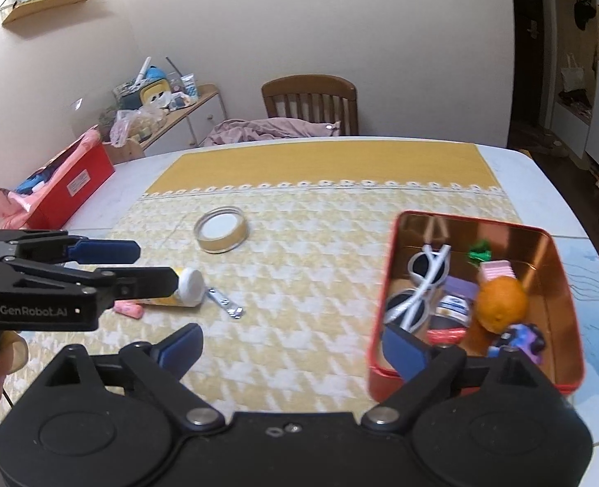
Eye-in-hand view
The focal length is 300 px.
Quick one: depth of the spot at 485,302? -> It's about 22.8 centimeters away.
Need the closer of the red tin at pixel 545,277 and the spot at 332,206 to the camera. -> The red tin at pixel 545,277 sits closer.
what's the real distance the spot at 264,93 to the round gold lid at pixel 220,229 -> About 98.5 centimeters, straight-line.
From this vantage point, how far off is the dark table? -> I don't see any dark table in this image.
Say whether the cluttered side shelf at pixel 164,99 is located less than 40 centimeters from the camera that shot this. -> No.
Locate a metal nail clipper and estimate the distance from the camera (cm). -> 228,305, 33.1 centimeters
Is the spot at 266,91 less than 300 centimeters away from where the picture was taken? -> Yes.
